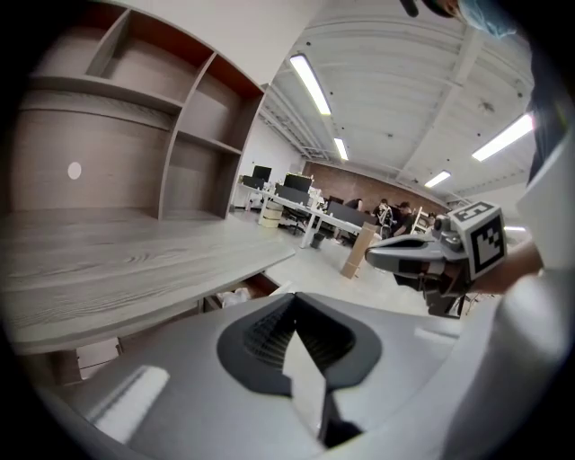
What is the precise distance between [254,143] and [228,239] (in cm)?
389.6

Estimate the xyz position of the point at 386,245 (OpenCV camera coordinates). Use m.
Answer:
(0.148, 0.026, 0.182)

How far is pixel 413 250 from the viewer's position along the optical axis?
0.138m

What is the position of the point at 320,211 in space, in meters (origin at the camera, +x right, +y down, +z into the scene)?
(0.542, -0.310, 2.394)

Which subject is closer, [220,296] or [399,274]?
[399,274]

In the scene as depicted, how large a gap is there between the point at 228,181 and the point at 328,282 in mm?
1677

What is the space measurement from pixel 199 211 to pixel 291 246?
2.056m

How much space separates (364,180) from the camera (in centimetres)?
432.1

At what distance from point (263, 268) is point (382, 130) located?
11.604ft

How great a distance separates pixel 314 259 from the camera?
2.271 metres

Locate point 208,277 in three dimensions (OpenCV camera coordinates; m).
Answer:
(-0.146, 0.087, 0.214)

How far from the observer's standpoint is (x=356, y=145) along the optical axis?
10.645 feet

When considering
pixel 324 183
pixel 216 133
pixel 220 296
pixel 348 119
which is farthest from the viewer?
pixel 324 183

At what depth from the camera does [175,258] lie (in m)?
0.216

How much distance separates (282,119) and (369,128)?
230.7 cm

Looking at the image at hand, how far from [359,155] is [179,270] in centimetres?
494.3

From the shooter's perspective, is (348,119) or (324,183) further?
(324,183)

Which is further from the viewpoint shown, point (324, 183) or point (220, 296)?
point (324, 183)

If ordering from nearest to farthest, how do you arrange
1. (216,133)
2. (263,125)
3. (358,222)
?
(216,133) → (358,222) → (263,125)

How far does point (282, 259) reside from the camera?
383mm

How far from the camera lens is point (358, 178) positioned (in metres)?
4.418

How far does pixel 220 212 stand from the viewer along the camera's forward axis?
0.541 meters

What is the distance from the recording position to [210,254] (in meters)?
0.277
